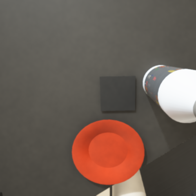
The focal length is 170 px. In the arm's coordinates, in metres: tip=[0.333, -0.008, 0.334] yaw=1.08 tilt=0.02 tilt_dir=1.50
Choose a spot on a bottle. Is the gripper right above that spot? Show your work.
Bottle: pixel (187, 96)
Where the gripper would land: (106, 95)
Error right in the image ≈ 0.088 m
Error up in the image ≈ 0.030 m
Image right, in the arm's axes = (cos(yaw), sin(yaw)) = (cos(1.08), sin(1.08)) = (0.471, 0.882)
Image up, in the arm's axes = (-sin(yaw), cos(yaw)) = (-0.882, 0.471)
Move = error right × image right + error up × image up = 0.088 × (0.471, 0.882) + 0.030 × (-0.882, 0.471) = (0.015, 0.092) m
New position = tip + move = (0.333, -0.008) + (0.015, 0.092) = (0.348, 0.084) m
Distance to move = √(0.015² + 0.092²) = 0.093 m
Lined up (within 0.02 m)? 0.093 ≥ 0.02, so no
